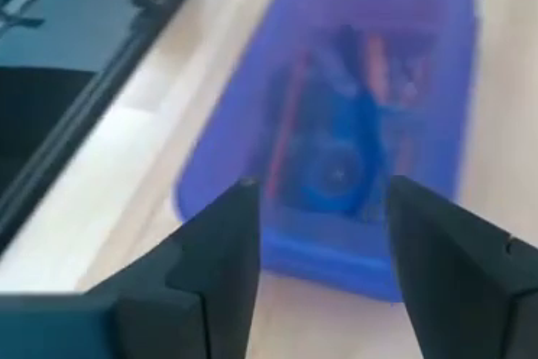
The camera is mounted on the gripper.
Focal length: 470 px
Query: Check whether the blue scissors lies right of the TCP.
Result: yep
Query: What left-right shift would put the TCP in line with the supplies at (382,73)?
Result: Looks like 63 mm right.
Query: Depth of the supplies from the viewer?
Result: Roughly 321 mm from the viewpoint.
Query: i need the depth for the blue scissors
Result: 289 mm.
